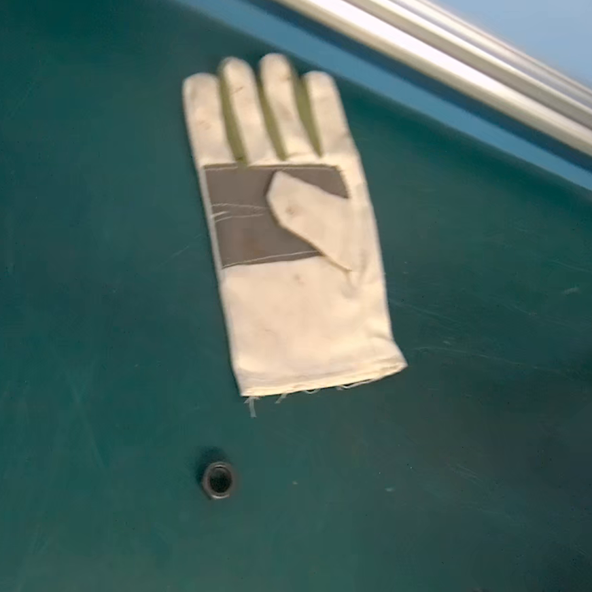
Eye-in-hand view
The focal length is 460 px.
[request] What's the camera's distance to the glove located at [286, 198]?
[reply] 33.4 cm
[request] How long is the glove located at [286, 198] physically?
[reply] 22.2 cm
